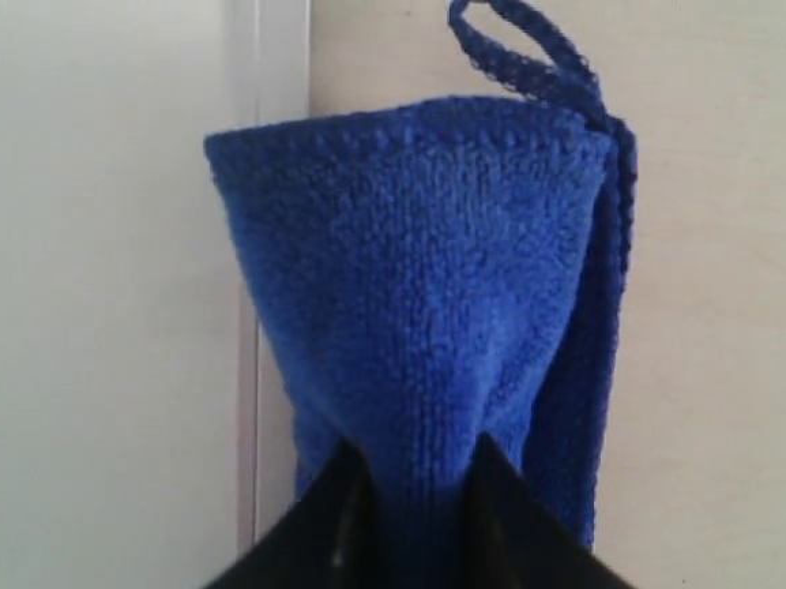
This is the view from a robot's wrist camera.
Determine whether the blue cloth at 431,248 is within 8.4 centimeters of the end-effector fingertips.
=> yes
